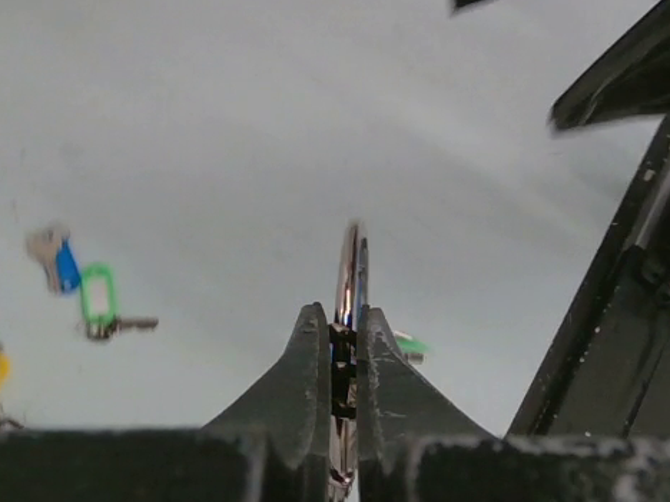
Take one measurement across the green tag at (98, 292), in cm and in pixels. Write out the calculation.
Real size ≈ 5.0 cm
Edge pixels: (98, 263), (98, 326)
Size in the image = 326 − 263 = 63 px
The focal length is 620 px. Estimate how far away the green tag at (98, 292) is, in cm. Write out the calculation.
Depth = focal length × real size ÷ size in the image = 620 × 5.0 ÷ 63 = 49.2 cm
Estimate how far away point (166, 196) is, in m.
0.513
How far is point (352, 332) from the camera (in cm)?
11.9
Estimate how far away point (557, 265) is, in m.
0.559
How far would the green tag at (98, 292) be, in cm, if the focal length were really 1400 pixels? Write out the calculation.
Depth = focal length × real size ÷ size in the image = 1400 × 5.0 ÷ 63 = 111.1 cm
